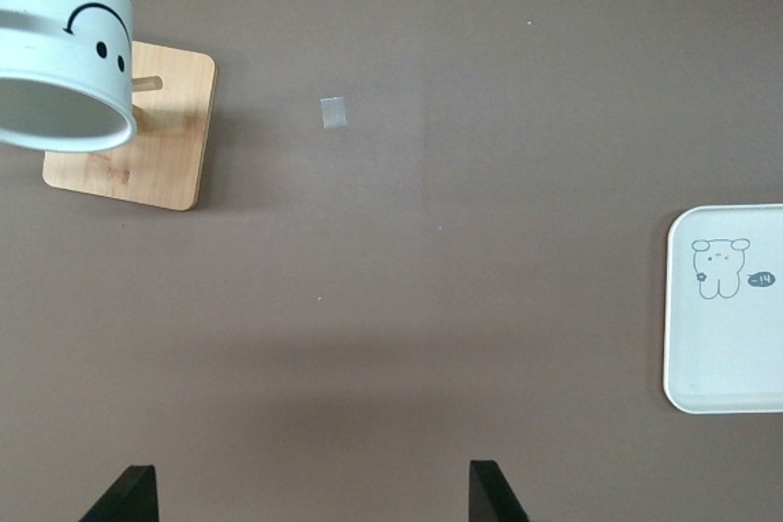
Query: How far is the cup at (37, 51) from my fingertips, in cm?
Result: 24.2
